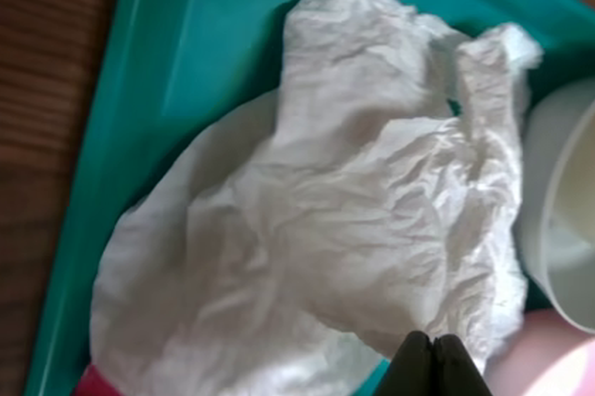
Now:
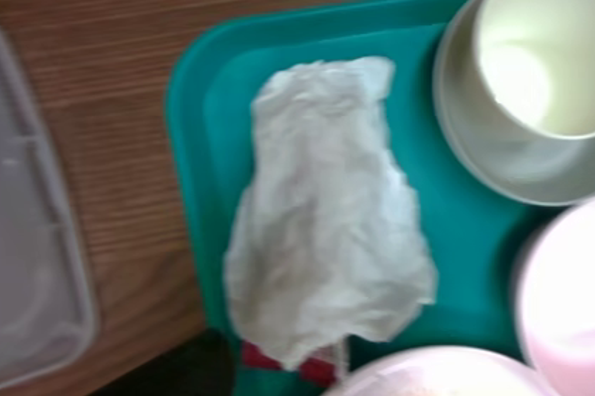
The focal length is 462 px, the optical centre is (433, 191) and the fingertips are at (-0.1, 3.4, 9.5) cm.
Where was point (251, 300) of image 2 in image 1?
[153, 322]
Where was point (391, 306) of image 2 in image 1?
[344, 376]
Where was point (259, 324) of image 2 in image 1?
[154, 371]
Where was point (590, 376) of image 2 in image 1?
out of view
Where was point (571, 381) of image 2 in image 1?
out of view
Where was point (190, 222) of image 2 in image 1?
[95, 137]
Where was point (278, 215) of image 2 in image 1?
[257, 213]
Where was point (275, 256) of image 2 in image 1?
[227, 271]
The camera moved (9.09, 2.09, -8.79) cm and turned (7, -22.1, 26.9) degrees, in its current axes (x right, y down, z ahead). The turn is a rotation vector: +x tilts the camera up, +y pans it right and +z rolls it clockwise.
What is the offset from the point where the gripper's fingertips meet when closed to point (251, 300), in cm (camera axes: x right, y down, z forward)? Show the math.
Same point in image 1: (153, 322)
Lens distortion: small
Without the rotation = (153, 322) rotated by (-7, 22.1, -26.9) degrees = (437, 433)
Parallax in x = 437 − 251 = 186 px
Pixels from centre = 437 − 433 = 4 px
Depth = (focal length × move right − pixels from centre × move ahead) / parallax = (462 × 9.09 − 4 × (-8.79)) / 186 = (4199.58 − (-35.16)) / 186 = 4234.74 / 186 = 22.8 cm
Right of the camera = (x − centre x) × depth / focal length = (251 − 433) × 22.8 / 462 = -9.0 cm
Down from the camera = (y − centre y) × depth / focal length = (300 − 191) × 22.8 / 462 = 5.4 cm
From the fingertips = (right, down, depth) − fingertips = (-9.0, 5.4, 22.8) − (-0.1, 3.4, 9.5) = (-8.9, 2.0, 13.3) cm
Between the fingers? no
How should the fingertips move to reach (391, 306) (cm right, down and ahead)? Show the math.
Same point in image 1: (344, 376)
Lens distortion: small
Without the rotation = (344, 376) rotated by (-7, 22.1, -26.9) degrees = (636, 432)
Parallax in x = 636 − 391 = 245 px
Pixels from centre = 636 − 433 = 203 px
Depth = (focal length × move right − pixels from centre × move ahead) / parallax = (462 × 9.09 − 203 × (-8.79)) / 245 = (4199.58 − (-1784.37)) / 245 = 5983.95 / 245 = 24.4 cm
Right of the camera = (x − centre x) × depth / focal length = (391 − 433) × 24.4 / 462 = -2.2 cm
Down from the camera = (y − centre y) × depth / focal length = (306 − 191) × 24.4 / 462 = 6.1 cm
From the fingertips = (right, down, depth) − fingertips = (-2.2, 6.1, 24.4) − (-0.1, 3.4, 9.5) = (-2.1, 2.7, 14.9) cm
Between the fingers? no
